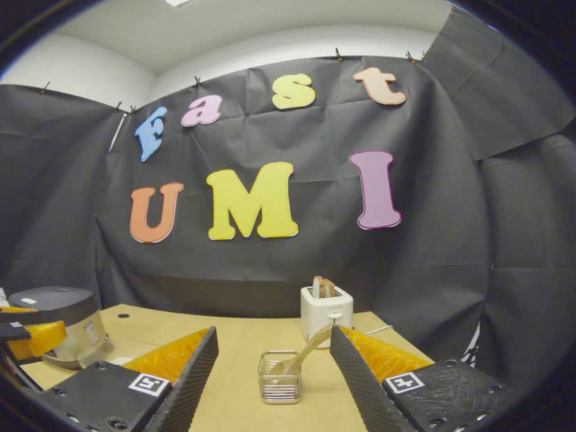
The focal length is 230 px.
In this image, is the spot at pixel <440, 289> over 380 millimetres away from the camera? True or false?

True

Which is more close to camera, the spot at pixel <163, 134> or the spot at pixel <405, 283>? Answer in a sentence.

Between the spot at pixel <163, 134> and the spot at pixel <405, 283>, the lens is nearest to the spot at pixel <405, 283>.

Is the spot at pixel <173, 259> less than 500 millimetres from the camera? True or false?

False

